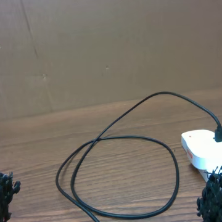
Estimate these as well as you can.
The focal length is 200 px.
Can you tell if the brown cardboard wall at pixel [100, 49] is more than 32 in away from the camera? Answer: no
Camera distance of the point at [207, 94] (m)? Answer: Approximately 0.584 m.
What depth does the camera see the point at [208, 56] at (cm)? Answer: It's about 57.9 cm away.
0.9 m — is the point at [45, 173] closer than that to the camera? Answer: yes
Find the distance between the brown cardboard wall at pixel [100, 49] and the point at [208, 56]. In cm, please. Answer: The distance is about 31.3 cm.
